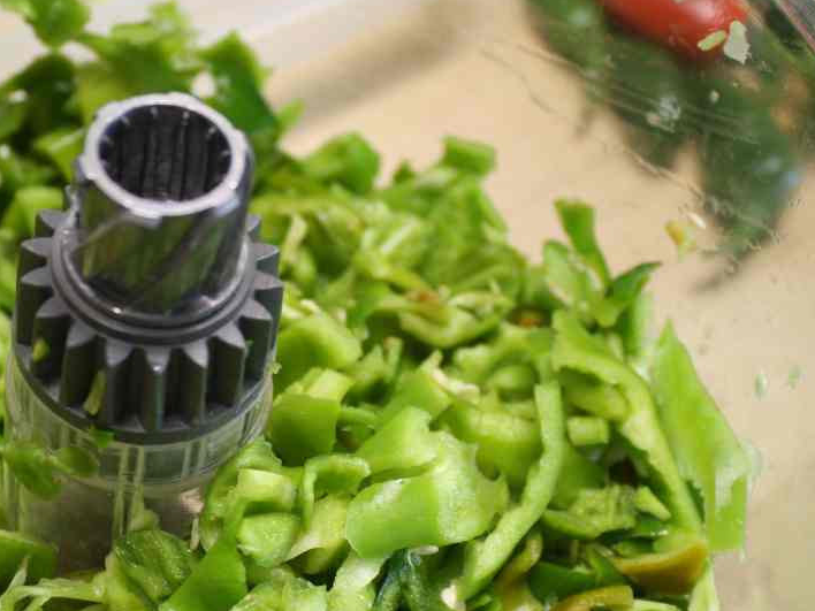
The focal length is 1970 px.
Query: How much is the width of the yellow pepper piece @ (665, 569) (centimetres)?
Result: 0.6
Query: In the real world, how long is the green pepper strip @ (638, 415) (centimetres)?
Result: 3.7
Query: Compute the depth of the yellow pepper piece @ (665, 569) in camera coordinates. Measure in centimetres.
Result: 27.4
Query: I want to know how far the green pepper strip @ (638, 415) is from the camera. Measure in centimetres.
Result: 28.2
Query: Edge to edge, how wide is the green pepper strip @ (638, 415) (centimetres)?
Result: 0.6
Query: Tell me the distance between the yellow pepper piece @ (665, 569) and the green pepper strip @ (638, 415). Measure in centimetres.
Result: 2.3
